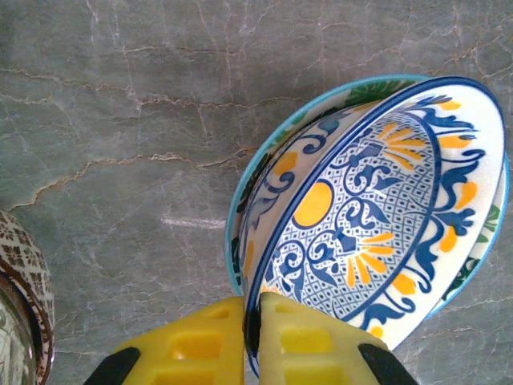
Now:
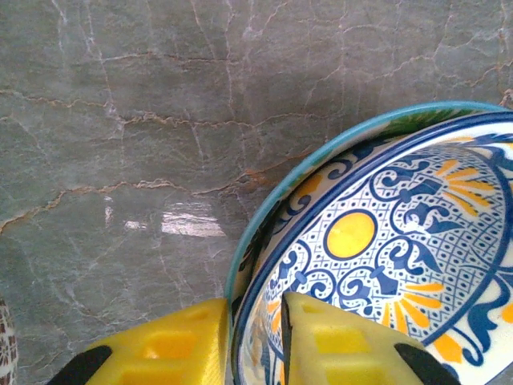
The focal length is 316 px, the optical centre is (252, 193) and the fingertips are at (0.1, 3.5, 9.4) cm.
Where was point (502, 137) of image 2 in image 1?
[436, 99]
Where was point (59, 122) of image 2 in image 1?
[88, 103]
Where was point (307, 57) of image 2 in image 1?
[292, 49]
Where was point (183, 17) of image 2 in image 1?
[191, 16]
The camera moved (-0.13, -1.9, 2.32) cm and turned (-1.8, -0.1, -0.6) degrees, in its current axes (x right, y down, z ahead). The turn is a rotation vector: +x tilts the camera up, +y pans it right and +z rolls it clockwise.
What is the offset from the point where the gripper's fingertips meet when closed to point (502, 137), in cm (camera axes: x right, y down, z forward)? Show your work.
Match in image 1: (436, 99)
Lens distortion: small
With the camera's turn undone = (436, 99) rotated by (1.8, 0.1, 0.6) degrees = (440, 90)
Disparity in x = 440 − 502 = -62 px
Pixels from centre = 440 − 252 = 188 px
Depth = (focal length × move right − pixels from centre × move ahead) / disparity = (316 × (-0.13) − 188 × 2.32) / (-62) = (-41.08 − 436.16) / (-62) = -477.24 / (-62) = 7.7 cm
Right of the camera = (x − centre x) × depth / focal length = (502 − 252) × 7.7 / 316 = 6.1 cm
Down from the camera = (y − centre y) × depth / focal length = (137 − 193) × 7.7 / 316 = -1.4 cm
From the fingertips = (right, down, depth) − fingertips = (6.1, -1.4, 7.7) − (0.1, 3.5, 9.4) = (6.0, -4.9, -1.7) cm
Between the fingers? no
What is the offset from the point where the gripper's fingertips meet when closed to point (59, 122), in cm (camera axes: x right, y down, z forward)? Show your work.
Match in image 1: (88, 103)
Lens distortion: small
With the camera's turn undone = (88, 103) rotated by (1.8, 0.1, 0.6) degrees = (88, 91)
Disparity in y = 91 − 122 = -31 px
Pixels from centre = 91 − 193 = -102 px
Depth = (focal length × move down − pixels from centre × move ahead) / disparity = (316 × (-1.9) − (-102) × 2.32) / (-31) = (-600.4 − (-236.64)) / (-31) = -363.76 / (-31) = 11.7 cm
Right of the camera = (x − centre x) × depth / focal length = (59 − 252) × 11.7 / 316 = -7.1 cm
Down from the camera = (y − centre y) × depth / focal length = (122 − 193) × 11.7 / 316 = -2.6 cm
From the fingertips = (right, down, depth) − fingertips = (-7.1, -2.6, 11.7) − (0.1, 3.5, 9.4) = (-7.2, -6.1, 2.3) cm
Between the fingers? no
